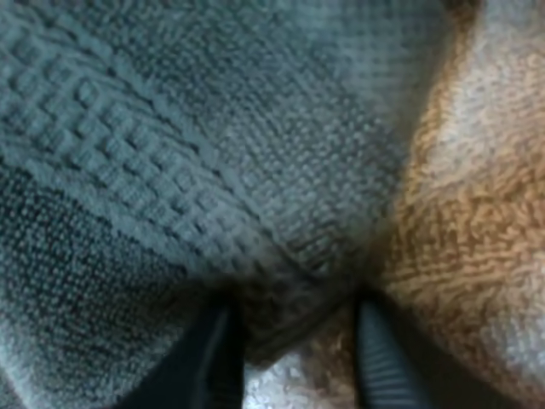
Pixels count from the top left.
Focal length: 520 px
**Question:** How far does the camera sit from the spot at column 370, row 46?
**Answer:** 0.141 meters

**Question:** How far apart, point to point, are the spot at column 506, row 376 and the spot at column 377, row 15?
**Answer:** 0.106 meters

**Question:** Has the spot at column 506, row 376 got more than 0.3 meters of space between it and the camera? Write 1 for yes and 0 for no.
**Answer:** 0

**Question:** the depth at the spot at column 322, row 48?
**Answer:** 0.143 meters

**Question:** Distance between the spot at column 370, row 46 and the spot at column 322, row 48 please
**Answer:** 0.013 meters

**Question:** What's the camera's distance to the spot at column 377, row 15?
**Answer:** 0.140 meters

